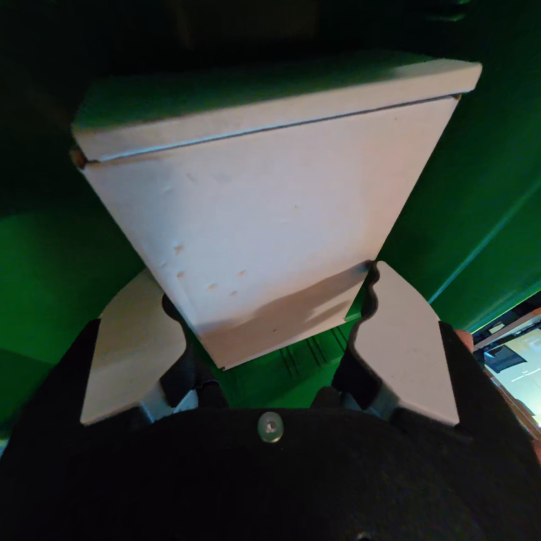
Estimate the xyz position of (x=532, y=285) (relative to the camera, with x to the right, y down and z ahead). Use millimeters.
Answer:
(106, 6, 91)

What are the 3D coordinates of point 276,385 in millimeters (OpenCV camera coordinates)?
(5, 86, 170)

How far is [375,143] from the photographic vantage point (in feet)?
0.221

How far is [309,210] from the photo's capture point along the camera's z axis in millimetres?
78

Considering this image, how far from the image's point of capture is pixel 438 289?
130mm

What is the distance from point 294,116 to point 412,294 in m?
0.083

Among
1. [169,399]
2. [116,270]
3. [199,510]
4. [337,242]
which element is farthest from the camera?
[116,270]

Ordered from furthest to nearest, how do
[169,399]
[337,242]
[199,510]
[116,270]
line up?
[116,270], [337,242], [169,399], [199,510]

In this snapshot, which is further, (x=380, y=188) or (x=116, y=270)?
(x=116, y=270)

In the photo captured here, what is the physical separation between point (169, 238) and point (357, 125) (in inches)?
2.43

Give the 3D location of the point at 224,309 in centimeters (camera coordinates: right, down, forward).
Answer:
(-2.1, 1.8, 10.5)

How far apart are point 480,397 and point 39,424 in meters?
0.110

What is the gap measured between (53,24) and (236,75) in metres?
0.053

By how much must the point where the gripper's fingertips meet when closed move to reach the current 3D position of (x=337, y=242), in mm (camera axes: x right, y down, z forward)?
(29, -4, -48)

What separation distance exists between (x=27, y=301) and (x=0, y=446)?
0.336ft

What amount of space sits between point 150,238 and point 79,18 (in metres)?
0.067

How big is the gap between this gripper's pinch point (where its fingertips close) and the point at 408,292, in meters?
0.078

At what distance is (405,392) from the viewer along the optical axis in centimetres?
6.0

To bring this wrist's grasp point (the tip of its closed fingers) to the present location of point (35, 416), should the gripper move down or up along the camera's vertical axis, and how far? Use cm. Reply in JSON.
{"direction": "down", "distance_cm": 4.3}

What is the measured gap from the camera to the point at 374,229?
9.9 centimetres

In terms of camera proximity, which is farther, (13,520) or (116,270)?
(116,270)

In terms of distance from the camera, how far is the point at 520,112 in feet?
0.243

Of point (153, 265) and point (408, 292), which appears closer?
point (153, 265)

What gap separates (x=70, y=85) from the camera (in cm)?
7.4

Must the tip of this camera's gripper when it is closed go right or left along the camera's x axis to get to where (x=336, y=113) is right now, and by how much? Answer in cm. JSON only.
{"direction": "right", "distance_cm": 1.7}

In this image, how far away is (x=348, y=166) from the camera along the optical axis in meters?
0.070

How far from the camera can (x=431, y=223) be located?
0.387 ft
